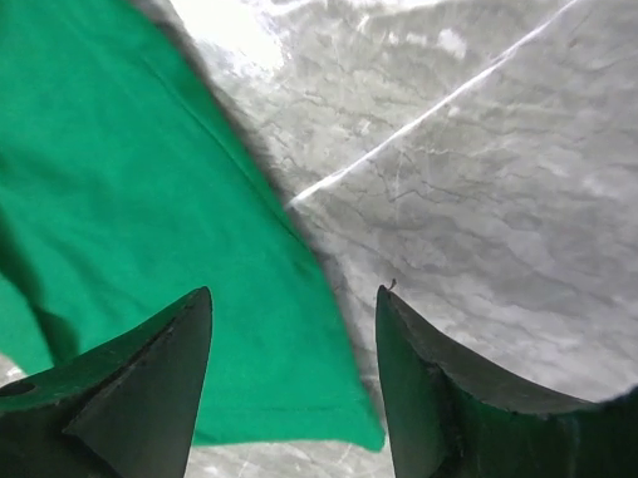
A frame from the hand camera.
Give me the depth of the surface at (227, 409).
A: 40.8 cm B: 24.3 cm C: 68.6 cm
B: 24.3 cm

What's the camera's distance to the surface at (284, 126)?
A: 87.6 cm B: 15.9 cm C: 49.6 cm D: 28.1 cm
B: 15.9 cm

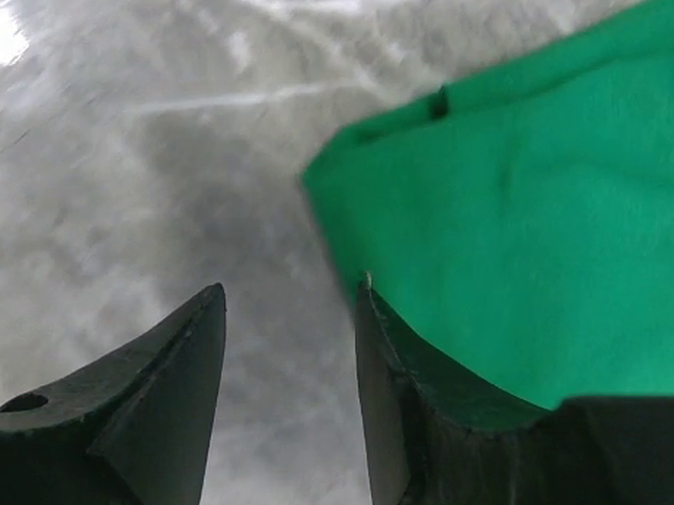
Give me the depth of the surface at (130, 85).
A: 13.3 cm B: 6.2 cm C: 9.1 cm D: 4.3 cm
A: 13.3 cm

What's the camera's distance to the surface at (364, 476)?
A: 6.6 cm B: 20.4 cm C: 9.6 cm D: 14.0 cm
B: 20.4 cm

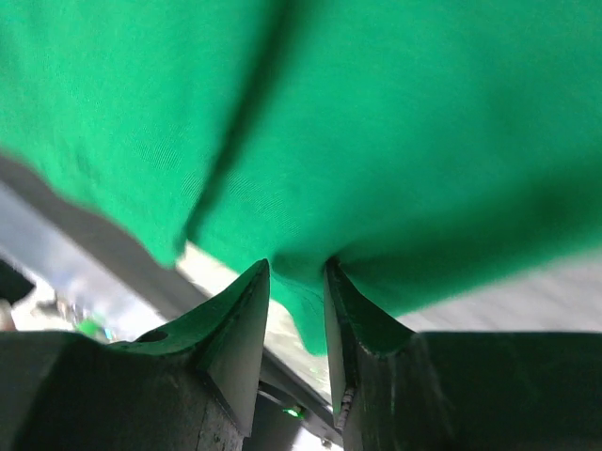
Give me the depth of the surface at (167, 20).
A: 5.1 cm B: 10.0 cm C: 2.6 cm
B: 10.0 cm

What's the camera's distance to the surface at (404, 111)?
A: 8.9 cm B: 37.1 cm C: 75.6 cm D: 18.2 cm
A: 8.9 cm

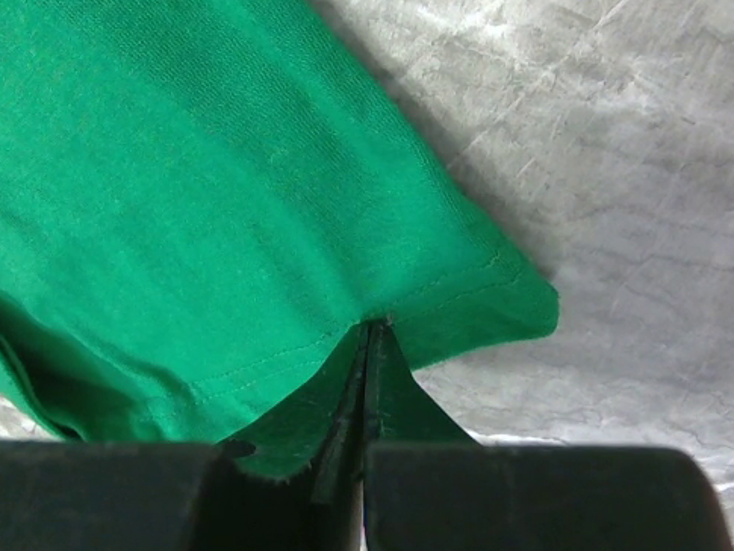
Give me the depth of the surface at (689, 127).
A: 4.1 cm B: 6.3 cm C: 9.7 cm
C: 9.7 cm

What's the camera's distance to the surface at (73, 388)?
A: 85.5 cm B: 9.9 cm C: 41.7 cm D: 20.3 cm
D: 20.3 cm

